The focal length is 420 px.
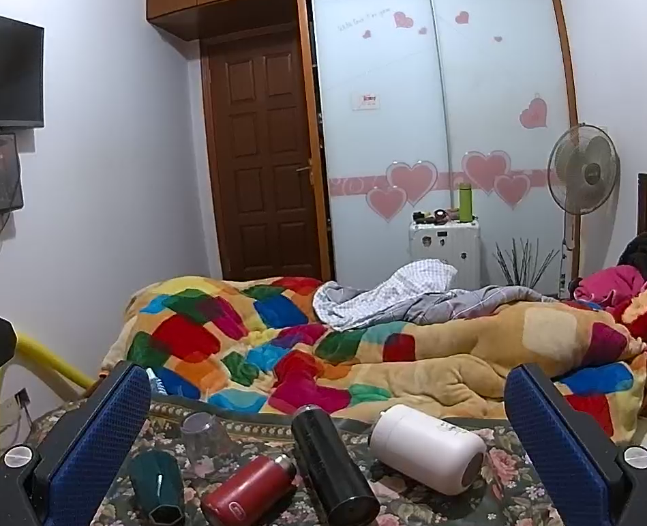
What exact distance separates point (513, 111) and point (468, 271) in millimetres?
970

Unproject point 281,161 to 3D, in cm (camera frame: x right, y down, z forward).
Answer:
(-30.7, -73.5, 299.2)

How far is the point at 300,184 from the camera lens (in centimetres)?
300.8

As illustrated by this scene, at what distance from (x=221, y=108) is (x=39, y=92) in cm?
175.3

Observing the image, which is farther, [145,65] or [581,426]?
[145,65]

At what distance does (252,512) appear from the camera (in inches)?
16.66

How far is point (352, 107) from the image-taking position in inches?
88.95

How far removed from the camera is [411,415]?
0.50m

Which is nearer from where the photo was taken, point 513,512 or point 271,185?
point 513,512

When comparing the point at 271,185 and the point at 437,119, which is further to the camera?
the point at 271,185

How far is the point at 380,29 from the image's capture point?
6.959ft

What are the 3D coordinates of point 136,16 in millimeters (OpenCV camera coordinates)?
(-1171, -1527, 2121)

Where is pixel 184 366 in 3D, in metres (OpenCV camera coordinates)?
(-0.321, 0.239, 0.921)

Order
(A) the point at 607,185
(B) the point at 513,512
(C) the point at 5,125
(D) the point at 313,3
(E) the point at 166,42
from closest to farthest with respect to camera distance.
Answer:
1. (B) the point at 513,512
2. (C) the point at 5,125
3. (A) the point at 607,185
4. (D) the point at 313,3
5. (E) the point at 166,42

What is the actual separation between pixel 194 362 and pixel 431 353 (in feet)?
1.81

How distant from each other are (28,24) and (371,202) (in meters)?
1.98

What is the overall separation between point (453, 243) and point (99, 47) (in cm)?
211.8

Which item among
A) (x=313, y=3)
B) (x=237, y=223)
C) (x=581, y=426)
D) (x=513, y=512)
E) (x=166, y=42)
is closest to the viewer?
(x=581, y=426)

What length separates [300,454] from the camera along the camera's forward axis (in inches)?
22.21

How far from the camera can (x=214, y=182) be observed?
10.174 feet

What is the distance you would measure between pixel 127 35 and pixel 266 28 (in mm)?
1106

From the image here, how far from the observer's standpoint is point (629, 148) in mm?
1523

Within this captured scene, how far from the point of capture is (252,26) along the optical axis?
270.2 centimetres
